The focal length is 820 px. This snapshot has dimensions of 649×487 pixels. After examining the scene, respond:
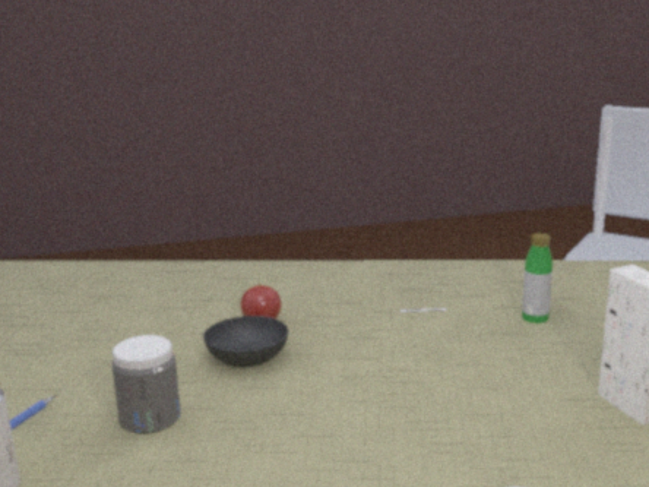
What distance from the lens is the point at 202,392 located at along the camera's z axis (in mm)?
1163

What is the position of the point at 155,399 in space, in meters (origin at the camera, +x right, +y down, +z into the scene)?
(-0.212, 0.198, 1.048)

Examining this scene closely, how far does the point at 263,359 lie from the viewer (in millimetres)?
1204

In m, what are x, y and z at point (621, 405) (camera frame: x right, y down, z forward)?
(0.400, 0.219, 1.067)

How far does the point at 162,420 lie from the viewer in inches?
41.78

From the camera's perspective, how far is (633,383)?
103.9 cm

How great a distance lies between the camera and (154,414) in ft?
3.455

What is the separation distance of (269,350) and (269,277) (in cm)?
39.9

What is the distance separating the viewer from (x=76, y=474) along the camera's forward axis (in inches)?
38.87

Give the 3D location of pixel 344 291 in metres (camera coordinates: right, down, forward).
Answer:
(0.037, 0.089, 1.504)

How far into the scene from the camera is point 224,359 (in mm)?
1200

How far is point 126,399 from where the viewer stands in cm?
104.8

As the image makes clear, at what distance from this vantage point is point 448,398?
112.0cm
